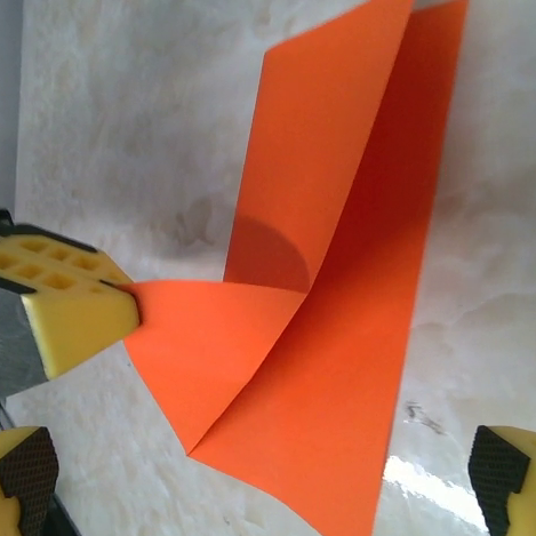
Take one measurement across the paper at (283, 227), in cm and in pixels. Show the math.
Physical size ≈ 20.7 cm
Endpoints: (238, 478), (320, 27)
Size in pixels = sqrt((320 - 238)^2 + (478 - 27)^2) = 458 px
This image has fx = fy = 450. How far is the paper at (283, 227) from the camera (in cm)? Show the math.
Depth = focal length * physical size / size in pixels = 450 * 20.7 / 458 = 20.3 cm
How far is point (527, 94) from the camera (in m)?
0.122
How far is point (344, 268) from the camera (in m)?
0.171
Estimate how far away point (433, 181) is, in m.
0.143
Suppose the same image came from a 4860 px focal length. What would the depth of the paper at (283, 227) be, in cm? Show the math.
Depth = focal length * physical size / size in pixels = 4860 * 20.7 / 458 = 219.7 cm
